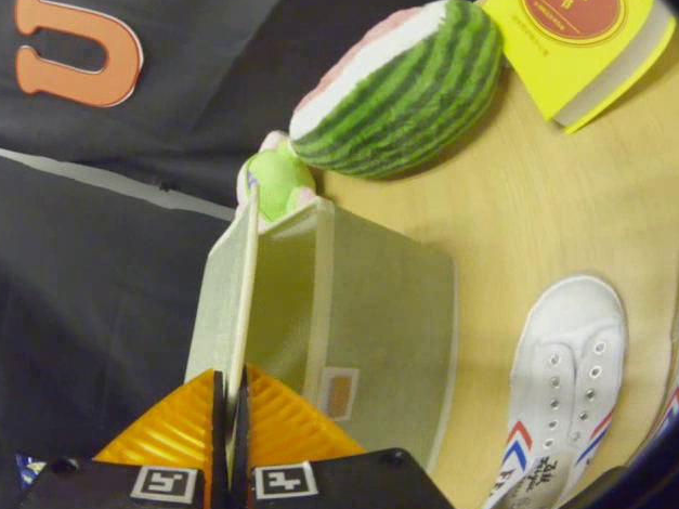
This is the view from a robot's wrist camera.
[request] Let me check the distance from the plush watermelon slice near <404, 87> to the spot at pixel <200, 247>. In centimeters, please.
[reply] Going straight from the plush watermelon slice near <404, 87> to the spot at pixel <200, 247> covers 85.4 centimetres.
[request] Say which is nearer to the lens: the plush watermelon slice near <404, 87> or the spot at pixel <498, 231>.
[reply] Of the two, the plush watermelon slice near <404, 87> and the spot at pixel <498, 231>, the one nearest the camera is the plush watermelon slice near <404, 87>.
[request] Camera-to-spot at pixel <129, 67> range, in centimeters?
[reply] The camera sees the spot at pixel <129, 67> at a depth of 47.6 centimetres.
